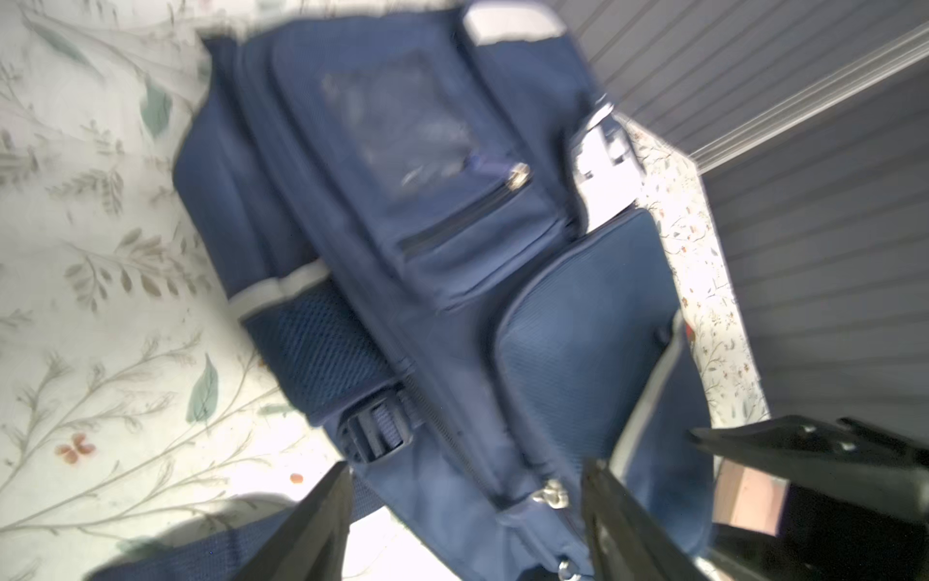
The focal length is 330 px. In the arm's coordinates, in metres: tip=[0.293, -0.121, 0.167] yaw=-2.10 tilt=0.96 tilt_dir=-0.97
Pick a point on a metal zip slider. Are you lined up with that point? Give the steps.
Metal zip slider: at (553, 495)
Spot straight below the gripper: (359, 453)
Error right in the picture: about 0.073 m
Error up in the picture: about -0.016 m
Picture right, in the arm's axes = (cos(yaw), sin(yaw)) = (cos(-2.10), sin(-2.10)) = (-0.505, -0.863)
Picture up, in the arm's axes = (-sin(yaw), cos(yaw)) = (0.863, -0.505)
Move = error right * picture right + error up * picture up = 0.073 * (-0.505, -0.863) + (-0.016) * (0.863, -0.505) = (-0.051, -0.055) m
Target = tip + move = (0.293, -0.121) + (-0.051, -0.055) = (0.242, -0.176) m
Length of the move = sqrt((-0.051)^2 + (-0.055)^2) = 0.075 m
Lined up (within 0.02 m)? 0.075 >= 0.02, so no
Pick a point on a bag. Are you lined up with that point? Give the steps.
Bag: at (469, 333)
Spot straight below the gripper: (359, 453)
Error right in the picture: about 0.033 m
Error up in the picture: about 0.054 m
Picture right, in the arm's axes = (cos(yaw), sin(yaw)) = (cos(-2.10), sin(-2.10)) = (-0.505, -0.863)
Picture up, in the arm's axes = (-sin(yaw), cos(yaw)) = (0.863, -0.505)
Move = error right * picture right + error up * picture up = 0.033 * (-0.505, -0.863) + 0.054 * (0.863, -0.505) = (0.030, -0.056) m
Target = tip + move = (0.293, -0.121) + (0.030, -0.056) = (0.323, -0.177) m
Length of the move = sqrt(0.030^2 + (-0.056)^2) = 0.064 m
Lined up (within 0.02 m)? 0.064 >= 0.02, so no
